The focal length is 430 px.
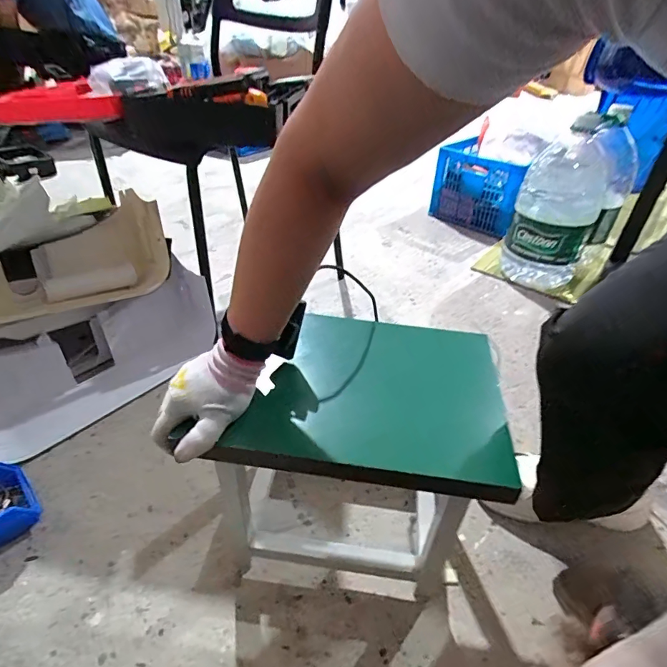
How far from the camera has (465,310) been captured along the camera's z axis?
3.967 ft

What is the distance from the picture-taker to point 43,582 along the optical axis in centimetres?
58.8

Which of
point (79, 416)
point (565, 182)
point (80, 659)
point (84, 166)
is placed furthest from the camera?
point (84, 166)

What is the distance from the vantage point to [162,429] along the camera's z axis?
1.409 ft

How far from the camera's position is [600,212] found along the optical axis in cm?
121.7

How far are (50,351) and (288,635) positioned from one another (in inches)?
25.70

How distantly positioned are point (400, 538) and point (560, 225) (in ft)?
3.25

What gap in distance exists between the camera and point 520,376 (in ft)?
3.18

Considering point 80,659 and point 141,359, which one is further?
point 141,359

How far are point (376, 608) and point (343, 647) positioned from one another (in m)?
0.06

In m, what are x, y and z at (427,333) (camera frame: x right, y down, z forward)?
(0.127, 0.000, 0.584)

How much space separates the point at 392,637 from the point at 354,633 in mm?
49

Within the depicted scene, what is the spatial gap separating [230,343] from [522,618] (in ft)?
1.80

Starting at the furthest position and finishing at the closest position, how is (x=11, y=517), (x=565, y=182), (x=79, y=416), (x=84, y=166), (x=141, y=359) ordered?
(x=84, y=166), (x=565, y=182), (x=141, y=359), (x=79, y=416), (x=11, y=517)

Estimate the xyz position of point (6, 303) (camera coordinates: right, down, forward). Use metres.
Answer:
(-0.630, -0.059, 0.836)

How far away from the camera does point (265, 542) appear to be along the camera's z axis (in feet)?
1.94

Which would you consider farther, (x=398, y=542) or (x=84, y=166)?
(x=84, y=166)

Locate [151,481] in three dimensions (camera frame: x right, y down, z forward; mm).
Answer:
(-303, 246, 721)

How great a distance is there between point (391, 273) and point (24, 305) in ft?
3.04

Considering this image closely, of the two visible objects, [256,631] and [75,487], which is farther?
[75,487]

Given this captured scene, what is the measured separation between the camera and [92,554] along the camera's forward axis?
623 millimetres

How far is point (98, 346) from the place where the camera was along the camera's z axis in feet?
2.98

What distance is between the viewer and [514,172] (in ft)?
4.99
